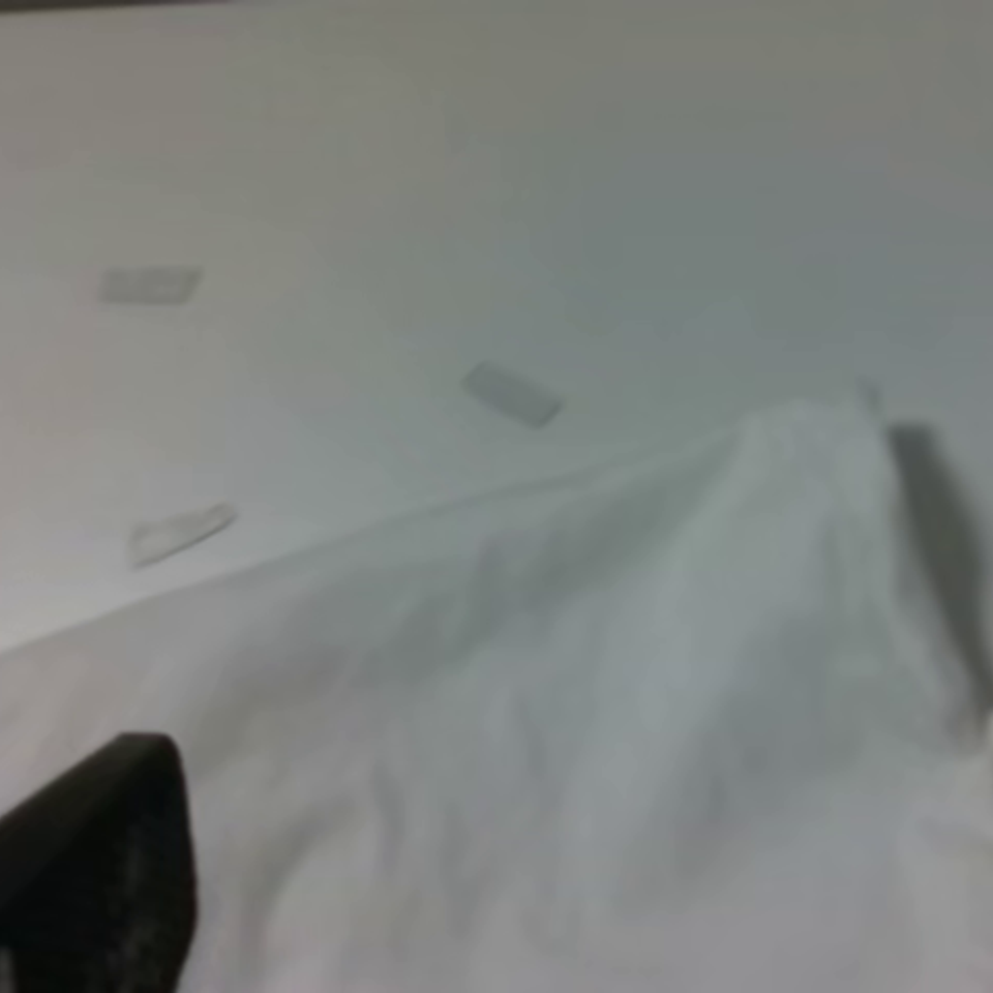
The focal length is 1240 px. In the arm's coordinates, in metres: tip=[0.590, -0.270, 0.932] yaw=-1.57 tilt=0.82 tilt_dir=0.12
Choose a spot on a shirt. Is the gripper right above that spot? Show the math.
Shirt: at (642, 725)
Going straight down, the gripper lands at: (745, 966)
Offset right in the image ≈ -0.024 m
Offset up in the image ≈ 0.058 m
Image right, in the arm's axes = (cos(yaw), sin(yaw)) = (cos(-1.57), sin(-1.57)) = (0.001, -1.000)
Image up, in the arm's axes = (-sin(yaw), cos(yaw)) = (1.000, 0.001)
Move = offset right * image right + offset up * image up = -0.024 * (0.001, -1.000) + 0.058 * (1.000, 0.001) = (0.058, 0.024) m
Goal = tip + move = (0.590, -0.270) + (0.058, 0.024) = (0.648, -0.246) m
Length of the move = sqrt(0.058^2 + 0.024^2) = 0.063 m
Lined up (within 0.02 m)? 0.063 >= 0.02, so no
